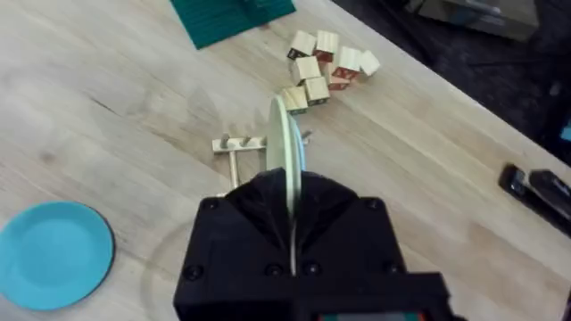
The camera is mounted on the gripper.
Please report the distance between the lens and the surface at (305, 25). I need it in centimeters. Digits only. 49
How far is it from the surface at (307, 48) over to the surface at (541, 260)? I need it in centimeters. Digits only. 50
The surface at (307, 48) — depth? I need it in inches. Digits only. 18
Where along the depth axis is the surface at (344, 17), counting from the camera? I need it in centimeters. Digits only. 50
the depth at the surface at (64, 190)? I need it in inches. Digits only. 15
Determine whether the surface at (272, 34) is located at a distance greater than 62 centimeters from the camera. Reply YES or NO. NO
